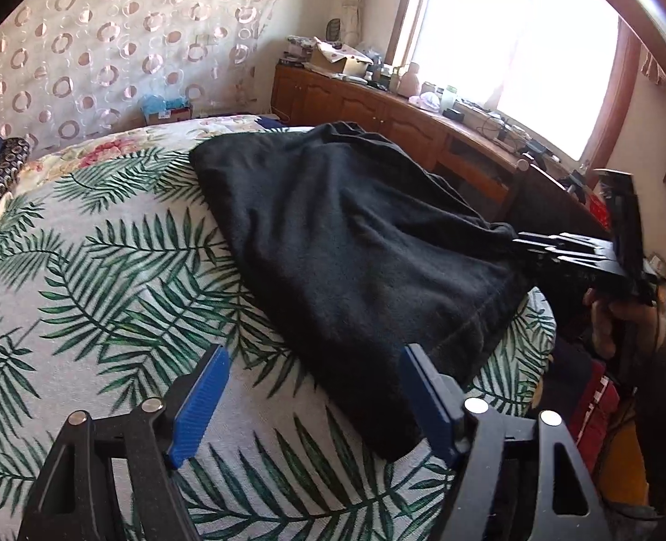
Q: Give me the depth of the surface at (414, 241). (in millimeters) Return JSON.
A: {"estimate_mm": 210}
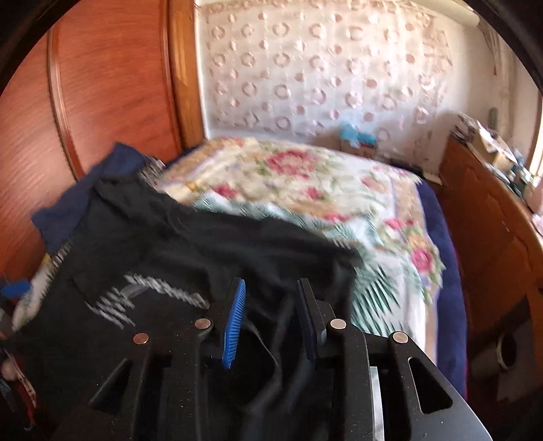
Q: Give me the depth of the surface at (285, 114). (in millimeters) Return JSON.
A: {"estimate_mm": 1688}
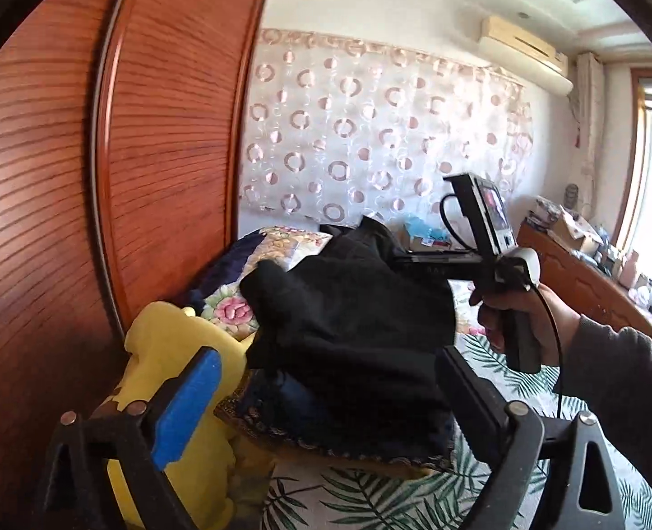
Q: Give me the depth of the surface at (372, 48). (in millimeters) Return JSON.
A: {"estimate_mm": 1538}
